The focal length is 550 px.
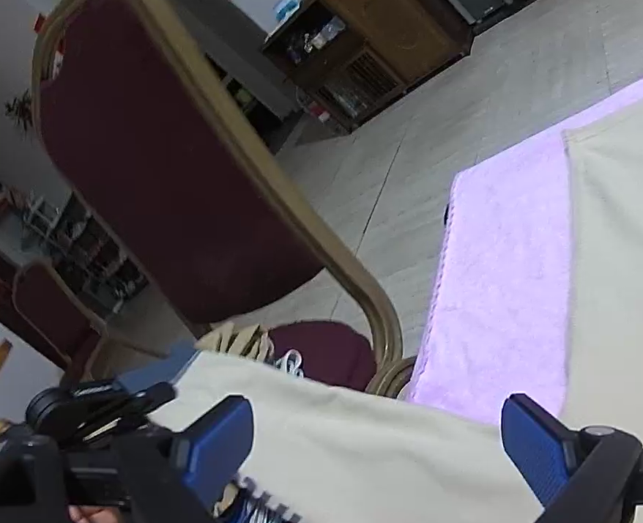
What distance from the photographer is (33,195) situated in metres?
4.712

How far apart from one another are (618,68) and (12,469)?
1507 mm

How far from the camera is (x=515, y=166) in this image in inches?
22.71

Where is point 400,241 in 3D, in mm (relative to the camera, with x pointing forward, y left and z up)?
(1570, -230, 59)

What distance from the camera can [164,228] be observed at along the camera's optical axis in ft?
2.257

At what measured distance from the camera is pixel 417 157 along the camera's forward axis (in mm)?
1868

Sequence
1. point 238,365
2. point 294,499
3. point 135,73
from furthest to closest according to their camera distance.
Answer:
point 135,73
point 238,365
point 294,499

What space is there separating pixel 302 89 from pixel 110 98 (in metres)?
2.143

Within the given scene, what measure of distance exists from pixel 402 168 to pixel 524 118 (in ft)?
1.778

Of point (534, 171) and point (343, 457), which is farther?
point (534, 171)

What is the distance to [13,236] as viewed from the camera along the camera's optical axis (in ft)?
15.883

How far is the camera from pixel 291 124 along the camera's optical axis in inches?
153.69

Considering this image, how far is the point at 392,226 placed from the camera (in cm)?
167.5

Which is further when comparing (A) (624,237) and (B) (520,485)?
(A) (624,237)

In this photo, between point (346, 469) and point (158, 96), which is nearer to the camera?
point (346, 469)

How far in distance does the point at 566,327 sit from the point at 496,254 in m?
0.142

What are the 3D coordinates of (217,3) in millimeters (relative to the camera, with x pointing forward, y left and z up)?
(2906, 640, 1504)

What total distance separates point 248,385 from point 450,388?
0.168 m

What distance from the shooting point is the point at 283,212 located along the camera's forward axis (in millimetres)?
550

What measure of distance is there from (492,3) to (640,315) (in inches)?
84.89

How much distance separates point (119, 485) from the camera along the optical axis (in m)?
0.082

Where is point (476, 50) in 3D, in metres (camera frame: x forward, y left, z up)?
(2.080, -0.625, 0.881)

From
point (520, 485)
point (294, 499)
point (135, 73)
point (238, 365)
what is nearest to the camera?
point (520, 485)
